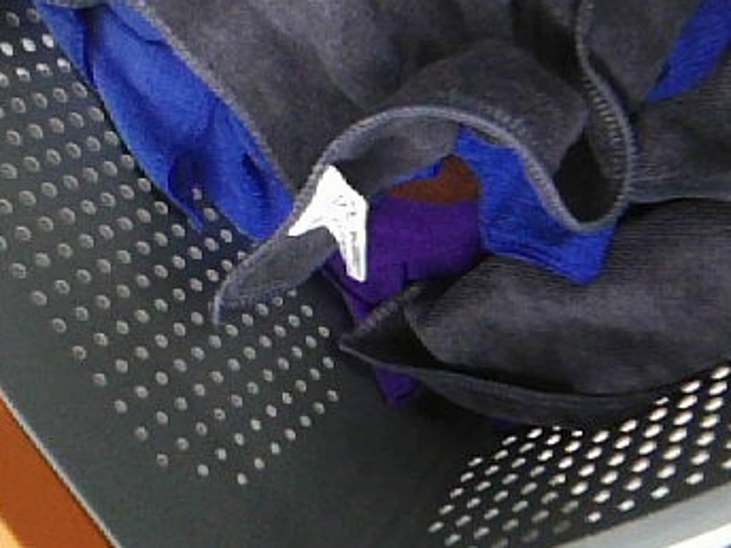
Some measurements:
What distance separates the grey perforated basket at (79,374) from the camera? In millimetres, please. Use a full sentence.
The distance from the camera to the grey perforated basket at (79,374) is 318 mm.

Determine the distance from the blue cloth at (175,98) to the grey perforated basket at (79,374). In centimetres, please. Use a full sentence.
The vector from the blue cloth at (175,98) to the grey perforated basket at (79,374) has a length of 11.4 cm.

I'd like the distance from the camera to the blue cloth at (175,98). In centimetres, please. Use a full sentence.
From where the picture was taken, the blue cloth at (175,98) is about 38.0 cm away.

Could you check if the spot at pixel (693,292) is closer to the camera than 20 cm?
no

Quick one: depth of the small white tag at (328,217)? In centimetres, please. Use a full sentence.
The small white tag at (328,217) has a depth from the camera of 28.6 cm.

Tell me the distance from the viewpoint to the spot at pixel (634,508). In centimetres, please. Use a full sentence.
In this image, the depth of the spot at pixel (634,508) is roughly 28.7 cm.

